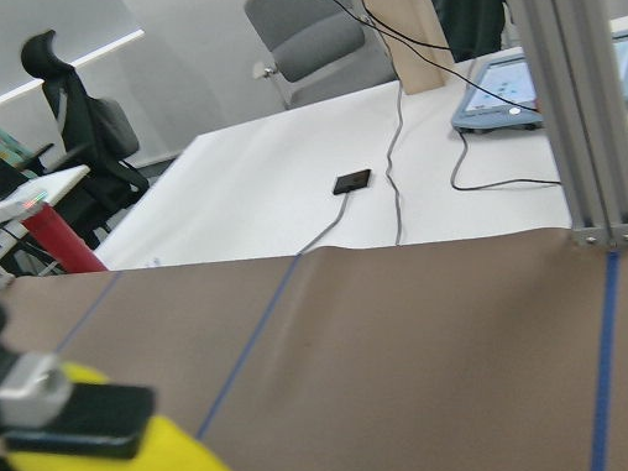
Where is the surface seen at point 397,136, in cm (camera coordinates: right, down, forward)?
(16.8, -19.9, 114.3)

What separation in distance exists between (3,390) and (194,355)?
0.597 meters

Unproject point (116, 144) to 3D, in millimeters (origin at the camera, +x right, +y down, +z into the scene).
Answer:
(-949, -441, 2733)

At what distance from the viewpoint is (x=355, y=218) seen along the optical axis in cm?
99.8

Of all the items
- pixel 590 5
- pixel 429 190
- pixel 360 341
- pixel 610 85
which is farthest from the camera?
pixel 429 190

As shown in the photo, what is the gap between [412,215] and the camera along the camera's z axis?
3.032ft

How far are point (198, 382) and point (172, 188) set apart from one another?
35.50 inches

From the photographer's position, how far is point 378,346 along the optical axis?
606 millimetres

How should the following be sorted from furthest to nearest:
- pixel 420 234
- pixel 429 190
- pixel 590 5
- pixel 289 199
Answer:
pixel 289 199, pixel 429 190, pixel 420 234, pixel 590 5

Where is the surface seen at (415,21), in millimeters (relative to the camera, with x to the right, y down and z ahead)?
(207, -435, 1146)

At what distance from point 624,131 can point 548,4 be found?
12.8cm

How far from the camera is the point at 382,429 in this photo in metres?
0.529

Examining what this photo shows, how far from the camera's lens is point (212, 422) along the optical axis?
64.2cm

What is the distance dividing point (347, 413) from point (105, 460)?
0.414 metres

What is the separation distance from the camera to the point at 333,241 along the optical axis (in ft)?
3.207

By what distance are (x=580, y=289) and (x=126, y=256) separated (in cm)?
104.8

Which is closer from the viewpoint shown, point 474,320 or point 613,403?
point 613,403

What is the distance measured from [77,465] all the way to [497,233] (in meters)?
0.713

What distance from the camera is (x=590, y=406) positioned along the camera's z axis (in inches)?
17.81

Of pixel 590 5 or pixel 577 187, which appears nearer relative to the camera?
pixel 590 5

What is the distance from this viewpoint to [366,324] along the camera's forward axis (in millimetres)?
639

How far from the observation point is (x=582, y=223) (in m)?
0.546

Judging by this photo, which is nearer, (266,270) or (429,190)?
(266,270)
